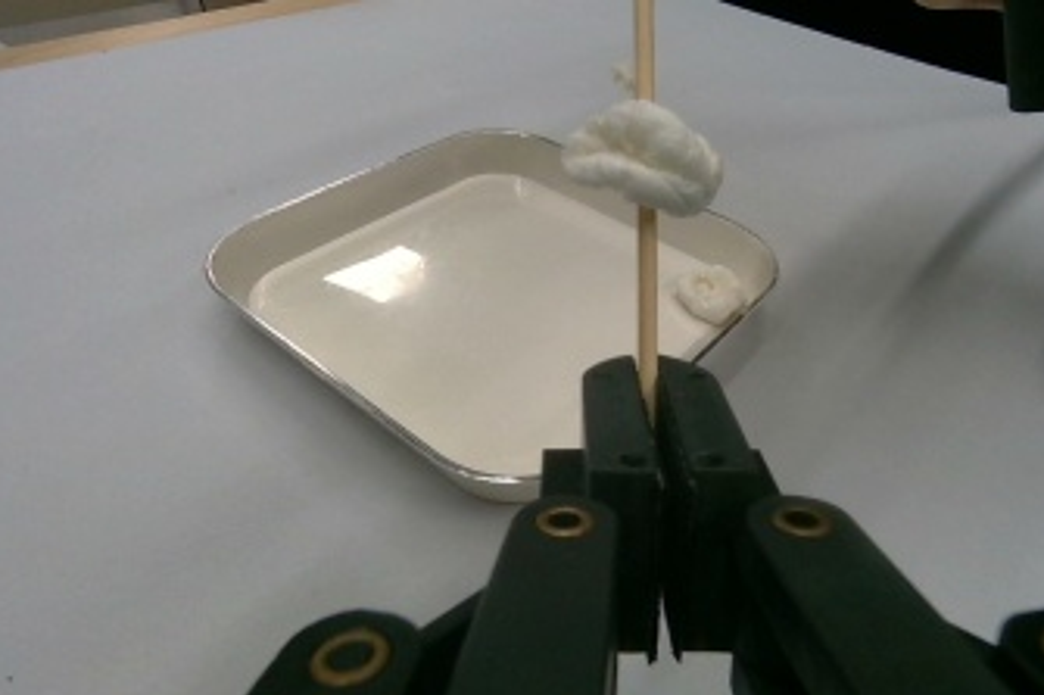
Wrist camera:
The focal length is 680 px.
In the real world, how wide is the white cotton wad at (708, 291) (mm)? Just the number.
24
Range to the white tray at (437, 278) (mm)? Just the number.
241
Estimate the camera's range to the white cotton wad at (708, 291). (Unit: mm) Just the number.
236
